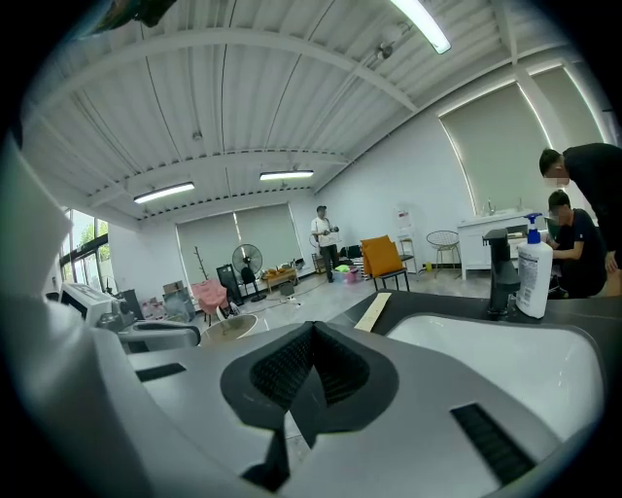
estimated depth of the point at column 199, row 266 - 139.9 inches.
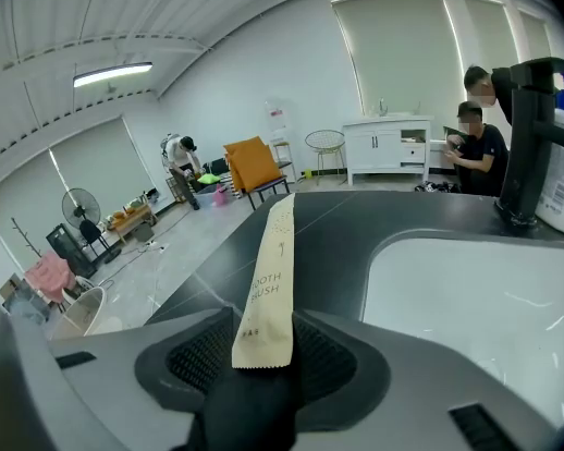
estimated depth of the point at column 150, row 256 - 71.8 inches.
